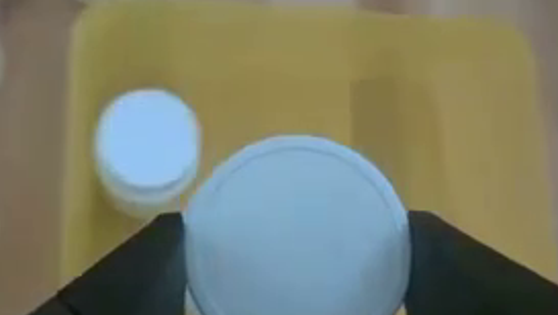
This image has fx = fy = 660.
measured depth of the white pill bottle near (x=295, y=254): 10 cm
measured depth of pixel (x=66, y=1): 31 cm
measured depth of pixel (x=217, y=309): 10 cm
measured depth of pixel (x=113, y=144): 23 cm
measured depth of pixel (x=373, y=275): 10 cm
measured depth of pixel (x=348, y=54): 31 cm
